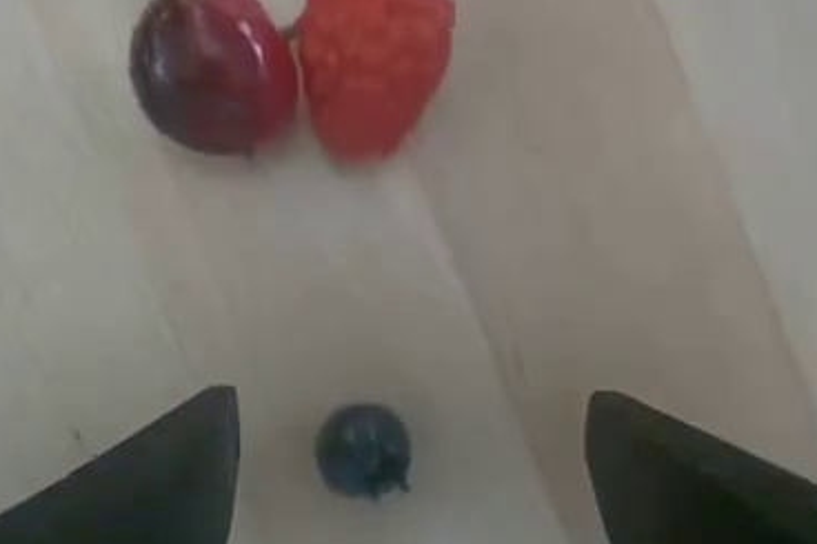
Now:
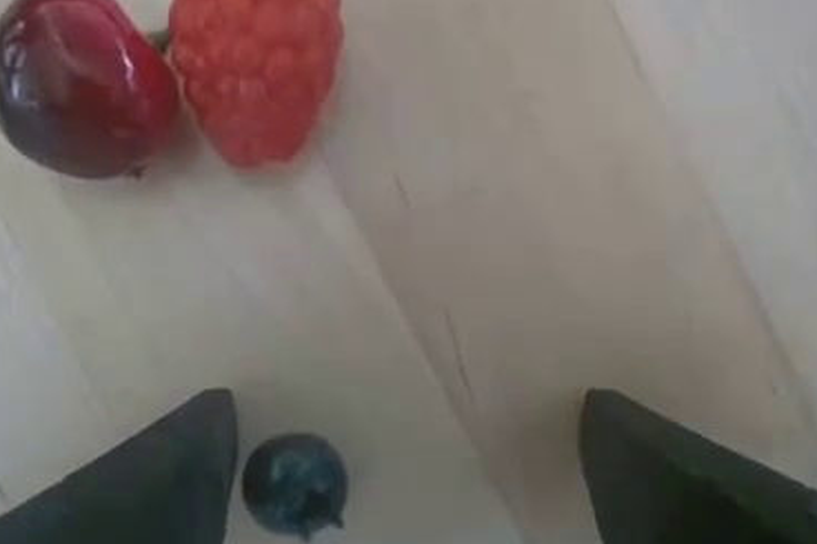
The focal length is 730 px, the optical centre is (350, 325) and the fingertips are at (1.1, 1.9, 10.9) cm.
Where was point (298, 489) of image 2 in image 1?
[371, 452]
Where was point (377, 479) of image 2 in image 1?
[436, 451]
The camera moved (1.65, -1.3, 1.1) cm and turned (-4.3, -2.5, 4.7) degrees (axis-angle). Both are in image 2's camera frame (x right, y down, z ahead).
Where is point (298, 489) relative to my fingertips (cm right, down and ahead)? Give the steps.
Same point in image 1: (371, 452)
Lens distortion: small
Without the rotation = (371, 452) rotated by (4.3, 2.5, -4.7) degrees = (411, 393)
Shift in x = 411 - 298 = 113 px
Pixels from centre = 411 - 350 = 61 px
Depth = (focal length · move right - pixels from centre · move ahead) / shift = (730 · 1.65 - 61 · 1.1) / 113 = (1204.5 - 67.1) / 113 = 1137.4 / 113 = 10.1 cm
Right of the camera = (x - centre x) · depth / focal length = (298 - 350) · 10.1 / 730 = -0.7 cm
Down from the camera = (y - centre y) · depth / focal length = (489 - 325) · 10.1 / 730 = 2.3 cm
From the fingertips = (right, down, depth) - fingertips = (-0.7, 2.3, 10.1) - (1.1, 1.9, 10.9) = (-1.8, 0.4, -0.8) cm
Between the fingers? yes
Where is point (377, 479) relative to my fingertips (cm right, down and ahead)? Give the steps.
Same point in image 1: (436, 451)
Lens distortion: small
Without the rotation = (436, 451) rotated by (4.3, 2.5, -4.7) degrees = (475, 387)
Shift in x = 475 - 377 = 98 px
Pixels from centre = 475 - 350 = 125 px
Depth = (focal length · move right - pixels from centre · move ahead) / shift = (730 · 1.65 - 125 · 1.1) / 98 = (1204.5 - 137.5) / 98 = 1067 / 98 = 10.9 cm
Right of the camera = (x - centre x) · depth / focal length = (377 - 350) · 10.9 / 730 = 0.4 cm
Down from the camera = (y - centre y) · depth / focal length = (479 - 325) · 10.9 / 730 = 2.3 cm
From the fingertips = (right, down, depth) - fingertips = (0.4, 2.3, 10.9) - (1.1, 1.9, 10.9) = (-0.7, 0.4, 0.0) cm
Between the fingers? yes
